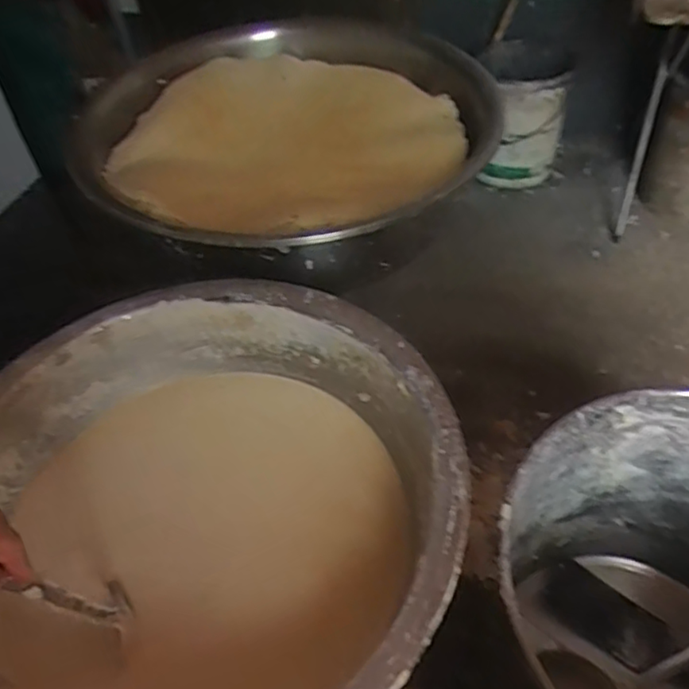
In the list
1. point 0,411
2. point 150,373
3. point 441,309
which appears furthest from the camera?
point 441,309

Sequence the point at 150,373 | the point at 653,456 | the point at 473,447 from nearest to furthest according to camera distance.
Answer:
1. the point at 150,373
2. the point at 653,456
3. the point at 473,447

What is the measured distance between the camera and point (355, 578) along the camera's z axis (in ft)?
2.144

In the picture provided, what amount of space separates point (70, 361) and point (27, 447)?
114 millimetres

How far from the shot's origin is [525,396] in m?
1.449

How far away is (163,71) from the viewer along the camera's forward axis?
1.023m

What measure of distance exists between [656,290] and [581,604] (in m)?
0.918

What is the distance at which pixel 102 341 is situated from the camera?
784 mm

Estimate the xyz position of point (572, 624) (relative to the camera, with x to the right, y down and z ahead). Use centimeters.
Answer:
(40.6, 49.8, 112.7)

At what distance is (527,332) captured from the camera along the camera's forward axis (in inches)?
62.00

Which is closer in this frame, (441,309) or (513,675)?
(513,675)

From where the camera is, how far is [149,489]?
0.767 meters

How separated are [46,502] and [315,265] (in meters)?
0.447

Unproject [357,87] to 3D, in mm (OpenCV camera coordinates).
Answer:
(21, -423, 1033)

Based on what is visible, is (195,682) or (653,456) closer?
(195,682)

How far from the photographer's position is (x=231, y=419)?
82.8 centimetres

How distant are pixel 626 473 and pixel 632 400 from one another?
0.604ft

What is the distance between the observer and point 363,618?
63.4 cm

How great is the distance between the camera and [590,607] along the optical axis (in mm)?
1129

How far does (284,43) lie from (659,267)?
120.6 cm

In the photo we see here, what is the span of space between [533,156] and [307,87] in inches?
40.28

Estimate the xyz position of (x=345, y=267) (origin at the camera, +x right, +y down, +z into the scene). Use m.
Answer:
(0.001, -0.110, 0.898)

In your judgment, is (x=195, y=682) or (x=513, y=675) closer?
(x=195, y=682)
